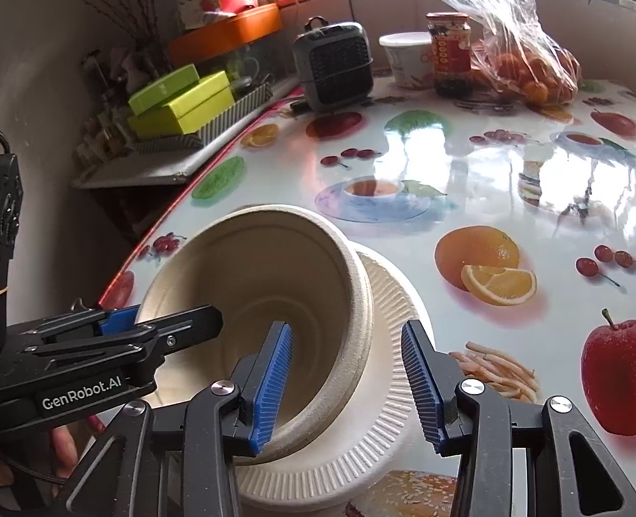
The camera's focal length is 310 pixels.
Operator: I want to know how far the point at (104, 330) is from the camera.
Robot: 6 in.
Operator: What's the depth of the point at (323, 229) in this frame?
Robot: 5 in.
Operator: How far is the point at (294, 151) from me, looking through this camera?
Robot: 15 in.
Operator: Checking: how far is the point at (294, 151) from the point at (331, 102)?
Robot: 5 in.
